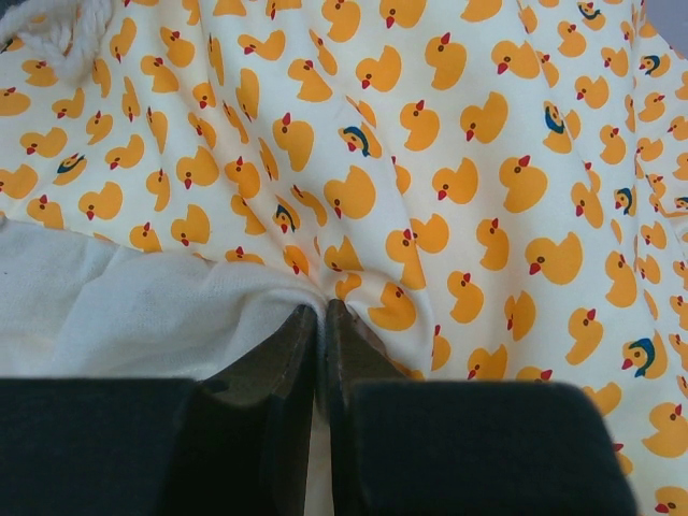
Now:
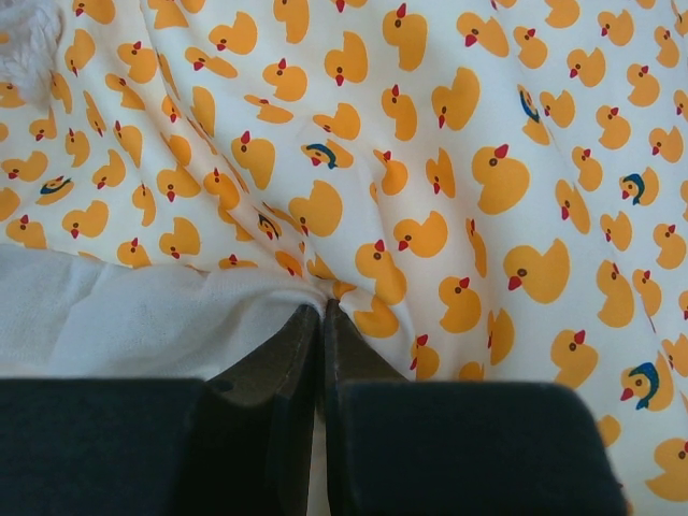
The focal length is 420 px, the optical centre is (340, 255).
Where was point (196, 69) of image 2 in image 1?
[246, 53]
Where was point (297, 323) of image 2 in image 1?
on the gripper
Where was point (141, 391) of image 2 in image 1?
on the gripper
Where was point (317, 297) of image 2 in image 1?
moved
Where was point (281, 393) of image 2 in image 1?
on the gripper
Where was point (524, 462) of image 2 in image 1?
on the gripper
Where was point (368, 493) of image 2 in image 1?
on the gripper
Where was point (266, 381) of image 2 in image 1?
on the gripper
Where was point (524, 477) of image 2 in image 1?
on the gripper
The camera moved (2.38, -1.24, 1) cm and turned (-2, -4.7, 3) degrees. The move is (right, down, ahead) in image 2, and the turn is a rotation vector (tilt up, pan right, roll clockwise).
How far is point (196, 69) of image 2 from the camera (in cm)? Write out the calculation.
In image 1: (246, 53)
Lens distortion: small
Corrected for the turn = (246, 53) rotated by (2, 4.7, -3) degrees = (270, 42)
Parallax in x = 270 − 196 = 74 px
Pixels from centre = 270 − 340 = -70 px
Depth = (focal length × move right − pixels from centre × move ahead) / parallax = (420 × 2.38 − (-70) × 1) / 74 = (999.6 − (-70)) / 74 = 1069.6 / 74 = 14.5 cm
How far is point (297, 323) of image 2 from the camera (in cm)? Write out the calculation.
In image 1: it moves with the camera, so can't triangulate
Depth by eye ≈ 11.6 cm
